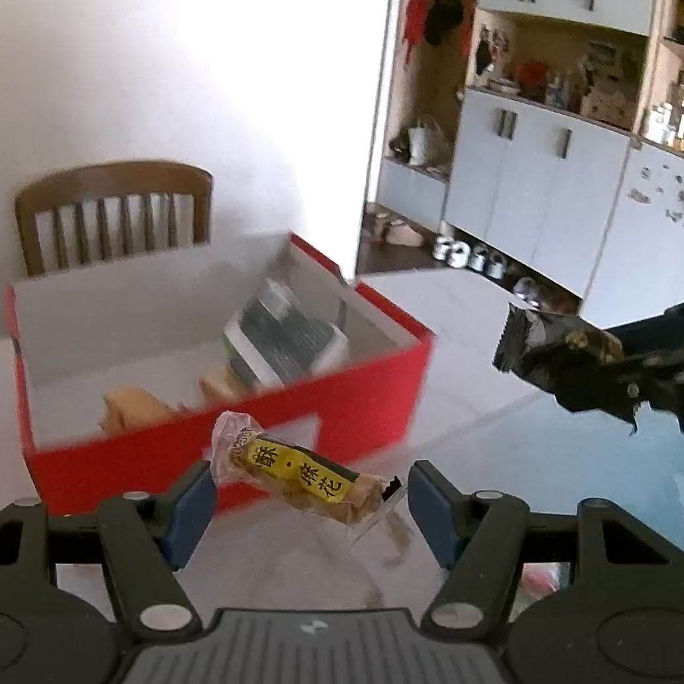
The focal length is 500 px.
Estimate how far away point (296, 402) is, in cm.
29.5
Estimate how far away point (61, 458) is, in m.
0.22
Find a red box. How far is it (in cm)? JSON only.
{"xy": [142, 321], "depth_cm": 44.1}
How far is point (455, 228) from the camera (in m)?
2.70
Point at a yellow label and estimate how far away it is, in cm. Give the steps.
Position in the image: (282, 462)
Endpoints: (247, 447), (348, 491)
Size in pixels = √((348 - 247)² + (491 - 447)²) = 110 px
True size ≈ 3.3 cm
Depth = focal length × true size / size in pixels = 500 × 3.3 / 110 = 15.0 cm
